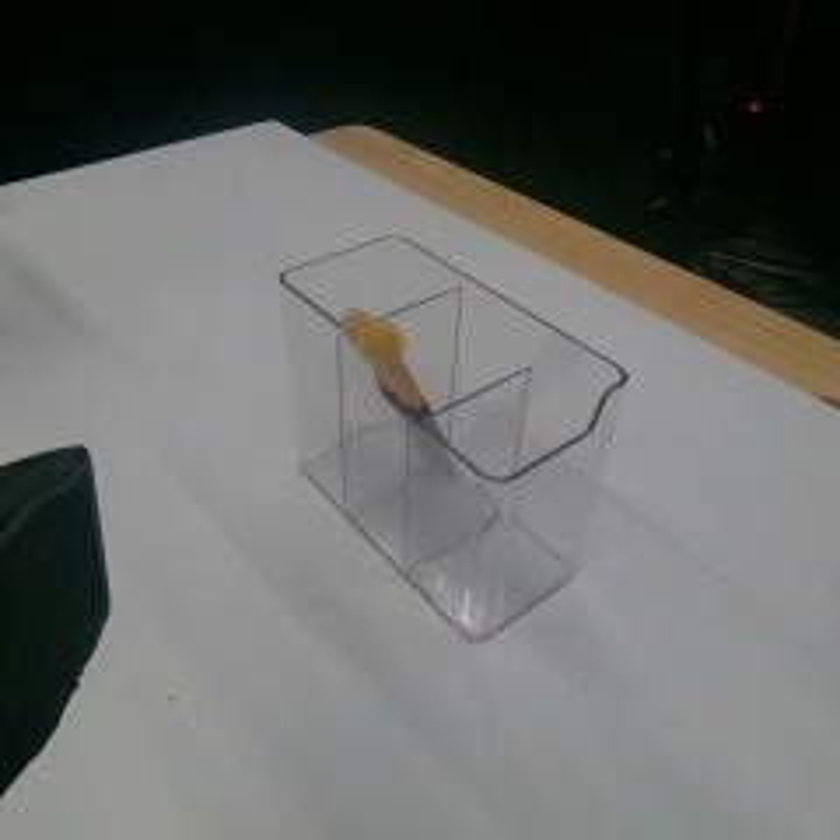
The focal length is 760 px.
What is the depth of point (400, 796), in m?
0.24
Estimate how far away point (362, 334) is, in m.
0.21
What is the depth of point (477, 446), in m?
0.29
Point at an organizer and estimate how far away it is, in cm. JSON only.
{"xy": [460, 481], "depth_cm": 24.6}
